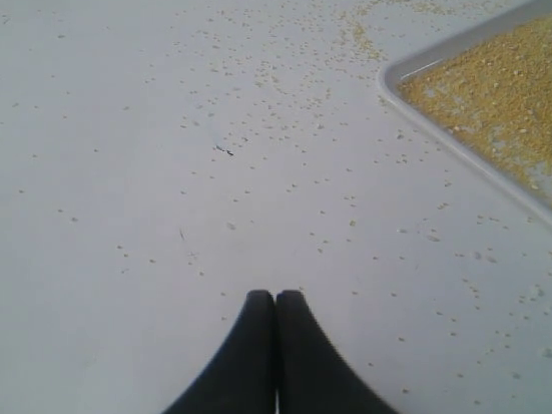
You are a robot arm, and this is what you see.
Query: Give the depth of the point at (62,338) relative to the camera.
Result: 9.4 inches
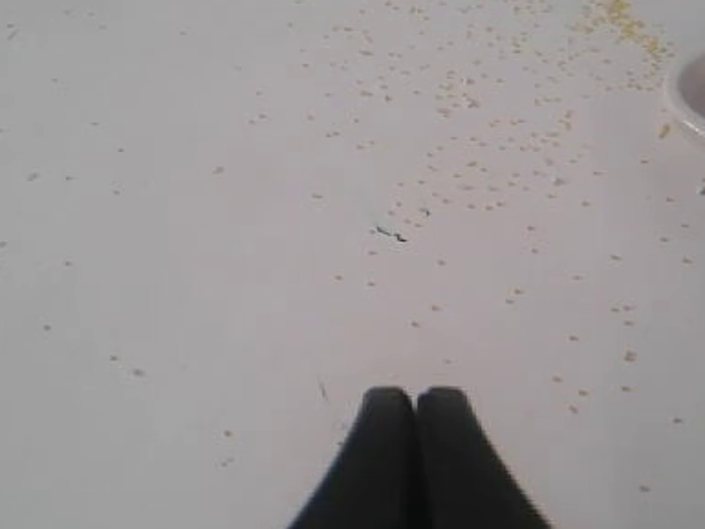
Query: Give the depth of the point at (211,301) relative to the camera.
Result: 12.5 inches
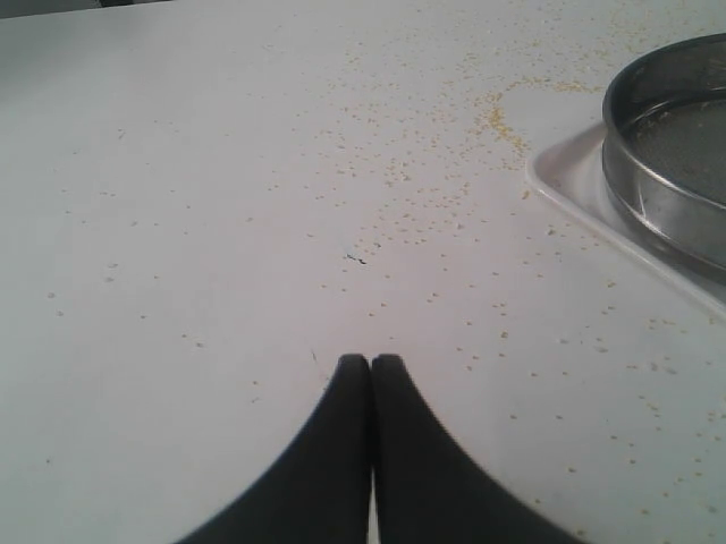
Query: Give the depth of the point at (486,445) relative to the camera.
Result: 9.4 inches
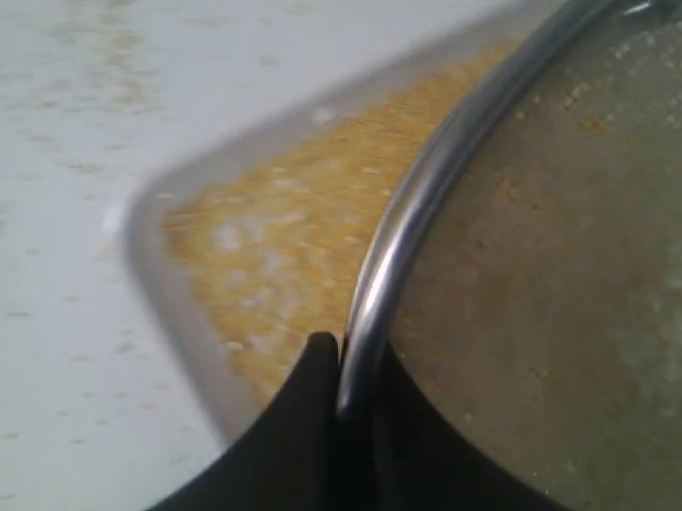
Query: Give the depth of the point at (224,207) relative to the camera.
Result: 7.5 inches
